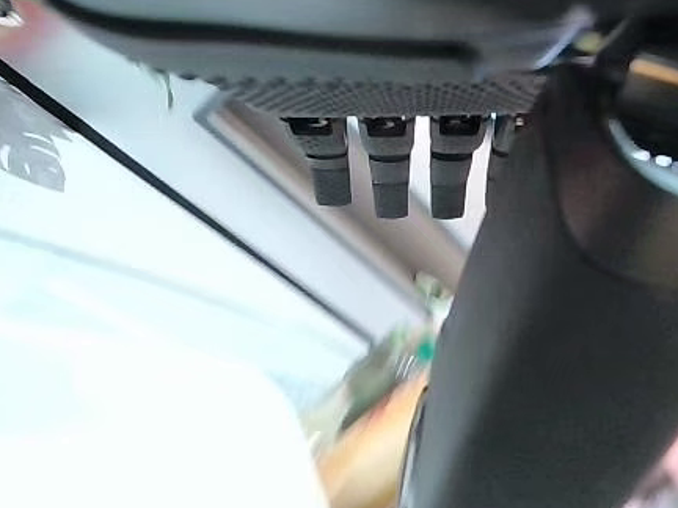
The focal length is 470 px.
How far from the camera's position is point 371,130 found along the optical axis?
14.2cm

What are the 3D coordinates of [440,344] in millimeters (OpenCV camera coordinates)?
(20, 18, 92)

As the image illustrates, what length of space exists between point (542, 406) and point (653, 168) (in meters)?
0.037

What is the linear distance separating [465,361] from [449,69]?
0.044 metres

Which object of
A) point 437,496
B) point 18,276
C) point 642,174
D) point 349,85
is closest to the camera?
point 642,174

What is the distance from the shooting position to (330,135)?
14.5 cm

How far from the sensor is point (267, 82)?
0.070 meters

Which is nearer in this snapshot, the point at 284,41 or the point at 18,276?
the point at 284,41

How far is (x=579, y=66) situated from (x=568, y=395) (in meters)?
0.043

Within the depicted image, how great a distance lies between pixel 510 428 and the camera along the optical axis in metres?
0.070

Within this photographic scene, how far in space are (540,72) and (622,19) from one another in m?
0.014

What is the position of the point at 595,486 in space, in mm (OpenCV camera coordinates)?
(43, 39, 75)

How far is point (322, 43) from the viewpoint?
0.055 m

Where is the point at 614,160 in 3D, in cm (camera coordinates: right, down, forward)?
(2.9, -1.0, 4.5)

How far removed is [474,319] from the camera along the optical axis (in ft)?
0.229

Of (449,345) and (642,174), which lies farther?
(449,345)

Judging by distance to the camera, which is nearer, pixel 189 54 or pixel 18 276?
pixel 189 54

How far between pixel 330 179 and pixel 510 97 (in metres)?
0.099

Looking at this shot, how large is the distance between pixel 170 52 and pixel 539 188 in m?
0.049

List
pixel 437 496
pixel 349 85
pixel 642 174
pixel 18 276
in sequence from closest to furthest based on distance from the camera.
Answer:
pixel 642 174
pixel 349 85
pixel 437 496
pixel 18 276

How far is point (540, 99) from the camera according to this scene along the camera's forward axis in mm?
57

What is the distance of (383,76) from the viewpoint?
0.063m

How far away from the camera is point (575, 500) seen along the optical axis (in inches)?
3.13
